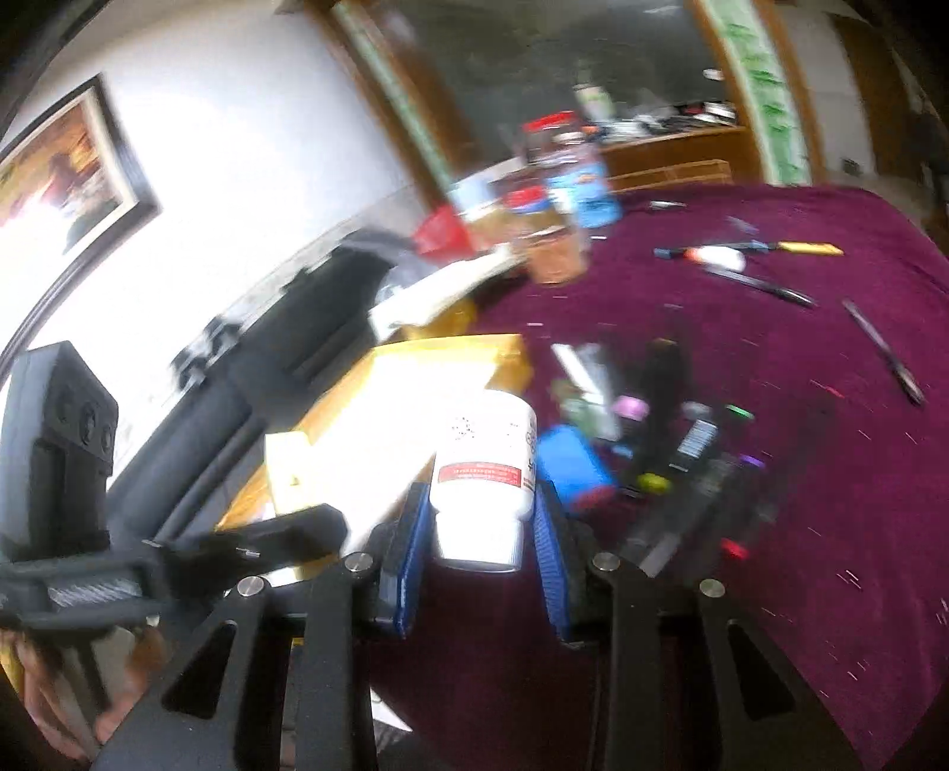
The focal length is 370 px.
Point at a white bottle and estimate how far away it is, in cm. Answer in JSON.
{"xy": [482, 480], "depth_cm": 11.3}
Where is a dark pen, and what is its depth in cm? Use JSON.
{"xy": [776, 290], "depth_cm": 26.8}
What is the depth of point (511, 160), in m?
1.283
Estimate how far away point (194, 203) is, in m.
0.998
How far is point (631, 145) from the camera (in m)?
0.917
